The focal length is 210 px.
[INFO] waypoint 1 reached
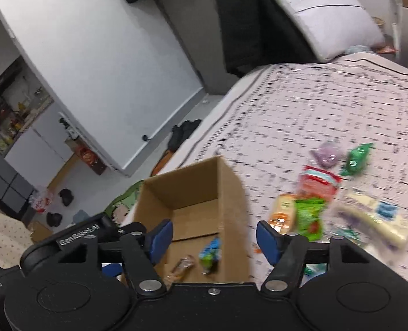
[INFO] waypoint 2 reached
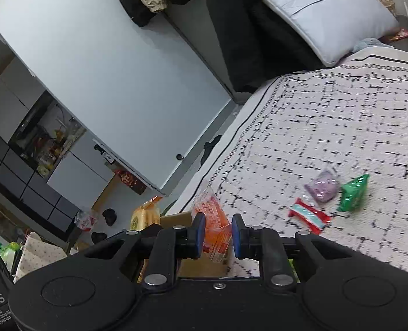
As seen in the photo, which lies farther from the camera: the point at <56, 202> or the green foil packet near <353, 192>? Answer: the point at <56, 202>
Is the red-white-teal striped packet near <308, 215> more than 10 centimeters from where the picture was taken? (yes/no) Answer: yes
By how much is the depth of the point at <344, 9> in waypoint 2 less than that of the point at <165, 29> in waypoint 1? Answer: 94.5 centimeters
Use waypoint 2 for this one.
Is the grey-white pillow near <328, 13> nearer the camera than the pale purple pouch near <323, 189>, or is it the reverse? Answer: the pale purple pouch
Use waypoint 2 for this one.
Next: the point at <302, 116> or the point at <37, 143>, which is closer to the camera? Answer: the point at <302, 116>
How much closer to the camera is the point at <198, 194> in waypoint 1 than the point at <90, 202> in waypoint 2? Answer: 196.1 centimeters
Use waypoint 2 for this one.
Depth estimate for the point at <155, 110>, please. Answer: 138.2 centimeters
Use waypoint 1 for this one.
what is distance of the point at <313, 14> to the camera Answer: 43.4 centimeters
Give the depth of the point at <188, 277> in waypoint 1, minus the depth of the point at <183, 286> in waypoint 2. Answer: 24.3 centimeters
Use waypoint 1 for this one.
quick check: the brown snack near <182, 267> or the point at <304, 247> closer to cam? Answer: the point at <304, 247>
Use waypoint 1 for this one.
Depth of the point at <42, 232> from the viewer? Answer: 134.1 centimeters
